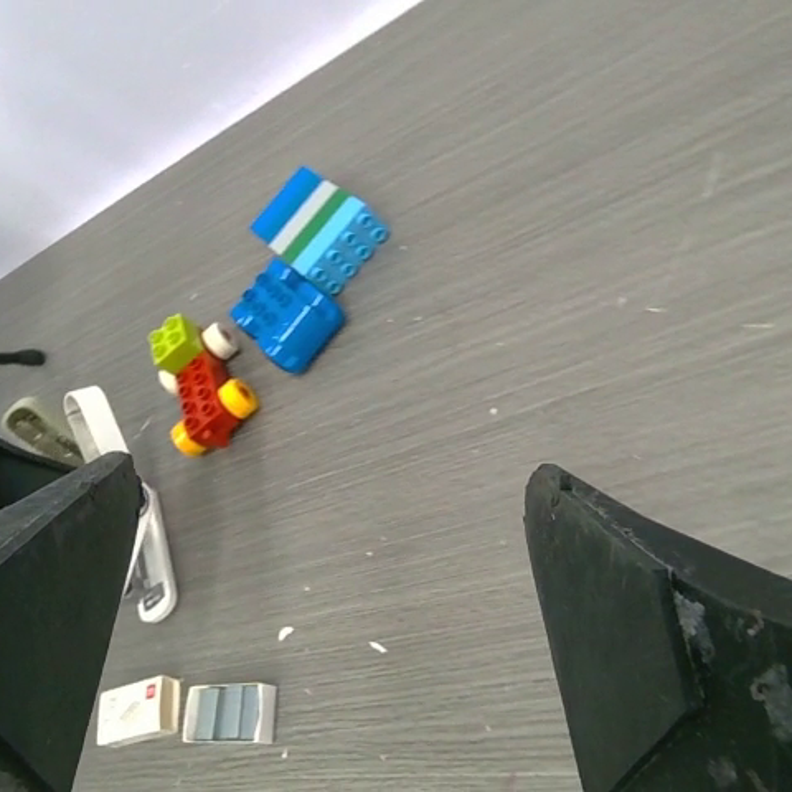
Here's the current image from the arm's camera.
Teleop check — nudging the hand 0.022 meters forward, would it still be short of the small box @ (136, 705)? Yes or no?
yes
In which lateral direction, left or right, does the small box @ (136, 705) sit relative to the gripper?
left
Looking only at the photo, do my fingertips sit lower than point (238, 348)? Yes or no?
yes
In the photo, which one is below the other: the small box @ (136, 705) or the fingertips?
the small box @ (136, 705)
